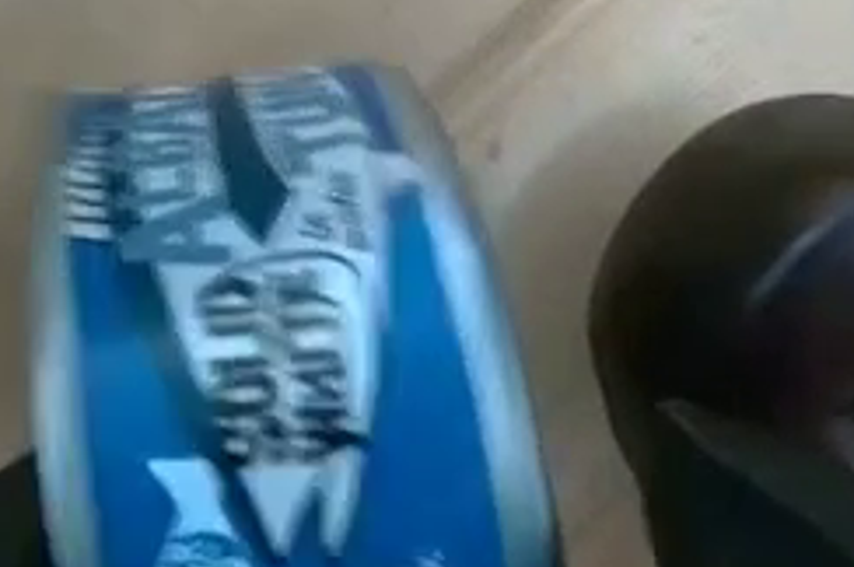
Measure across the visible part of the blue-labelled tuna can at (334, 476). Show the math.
Physical size ≈ 3.3 cm
Opposite edges: (42, 513), (535, 452)
Size in the image = √((535 − 42)² + (513 − 452)²) = 497 px
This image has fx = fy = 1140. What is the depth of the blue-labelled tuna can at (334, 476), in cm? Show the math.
Distance = focal length × physical size ÷ size in the image = 1140 × 3.3 ÷ 497 = 7.6 cm
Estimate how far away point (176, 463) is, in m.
0.073
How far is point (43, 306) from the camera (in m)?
0.078
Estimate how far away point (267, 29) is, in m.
0.155
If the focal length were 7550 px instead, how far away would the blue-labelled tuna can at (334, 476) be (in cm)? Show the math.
Distance = focal length × physical size ÷ size in the image = 7550 × 3.3 ÷ 497 = 50.1 cm
